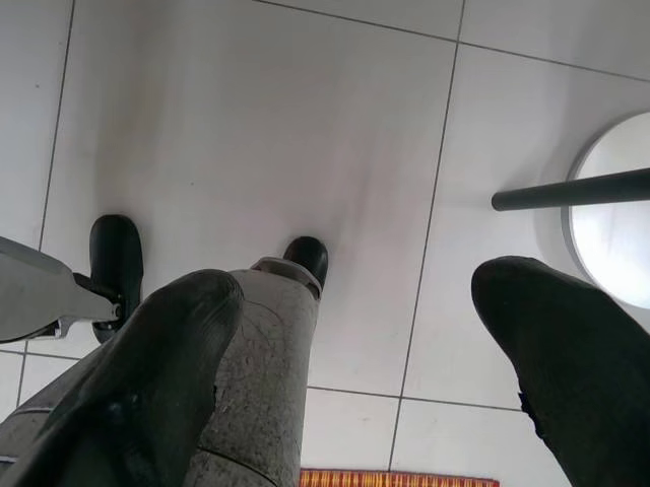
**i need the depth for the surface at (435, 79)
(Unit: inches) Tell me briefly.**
The surface at (435, 79) is at a depth of 24.3 in.

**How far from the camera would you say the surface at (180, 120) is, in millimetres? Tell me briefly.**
In this image, the depth of the surface at (180, 120) is roughly 623 mm.

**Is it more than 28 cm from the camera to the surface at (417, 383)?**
yes

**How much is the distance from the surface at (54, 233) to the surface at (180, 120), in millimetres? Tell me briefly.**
Going straight from the surface at (54, 233) to the surface at (180, 120) covers 254 mm.

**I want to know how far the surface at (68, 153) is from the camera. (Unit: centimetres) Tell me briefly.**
The surface at (68, 153) has a depth from the camera of 62.0 cm.

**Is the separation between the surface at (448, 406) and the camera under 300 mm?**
no

